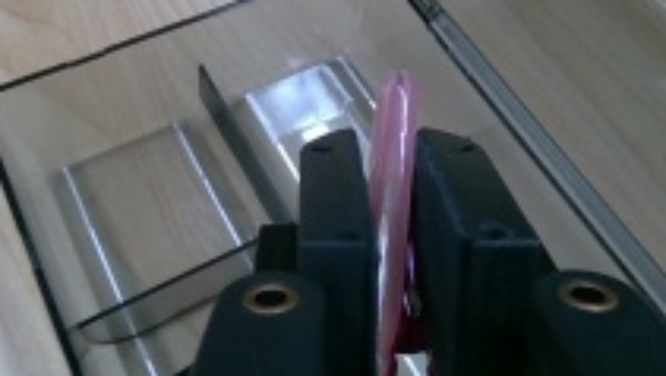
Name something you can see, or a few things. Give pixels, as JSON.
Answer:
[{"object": "clear compartment box", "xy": [134, 99]}]

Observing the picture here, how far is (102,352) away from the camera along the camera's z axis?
0.192 m

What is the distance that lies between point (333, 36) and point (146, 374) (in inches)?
4.86

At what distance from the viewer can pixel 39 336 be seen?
0.193 metres

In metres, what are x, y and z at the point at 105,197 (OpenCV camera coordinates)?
(-0.071, 0.003, 0.213)

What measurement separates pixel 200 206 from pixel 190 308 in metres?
0.032

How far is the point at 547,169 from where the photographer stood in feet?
0.581

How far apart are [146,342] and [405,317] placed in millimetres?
121

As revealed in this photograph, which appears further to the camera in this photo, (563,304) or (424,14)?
(424,14)

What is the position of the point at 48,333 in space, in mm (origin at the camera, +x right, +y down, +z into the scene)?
(-79, 40, 193)

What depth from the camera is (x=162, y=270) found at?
0.204 metres

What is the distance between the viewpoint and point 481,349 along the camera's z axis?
0.077m

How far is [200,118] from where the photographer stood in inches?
8.95

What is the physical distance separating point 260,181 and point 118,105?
0.163ft

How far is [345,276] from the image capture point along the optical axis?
7.5cm

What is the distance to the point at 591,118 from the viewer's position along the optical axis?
0.804 feet

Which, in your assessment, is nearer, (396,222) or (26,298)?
(396,222)

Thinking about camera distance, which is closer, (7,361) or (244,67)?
(7,361)
